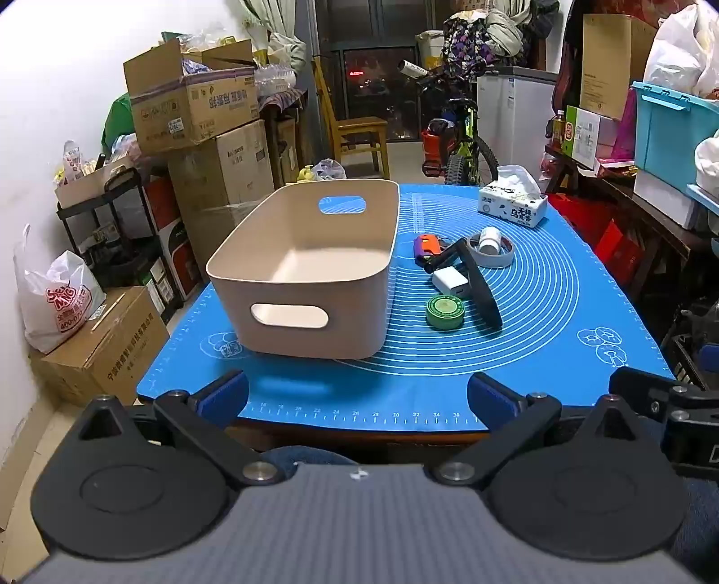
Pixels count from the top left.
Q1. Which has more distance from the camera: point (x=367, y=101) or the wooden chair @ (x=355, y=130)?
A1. Point (x=367, y=101).

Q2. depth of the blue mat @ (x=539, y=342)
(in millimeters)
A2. Approximately 364mm.

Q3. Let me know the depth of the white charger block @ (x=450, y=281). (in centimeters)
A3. Approximately 43.9cm.

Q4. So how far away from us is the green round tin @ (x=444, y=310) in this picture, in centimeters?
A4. Approximately 40.0cm.

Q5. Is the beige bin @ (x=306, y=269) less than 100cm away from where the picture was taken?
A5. Yes.

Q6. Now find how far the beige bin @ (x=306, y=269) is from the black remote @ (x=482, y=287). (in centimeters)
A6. Approximately 27.5cm.

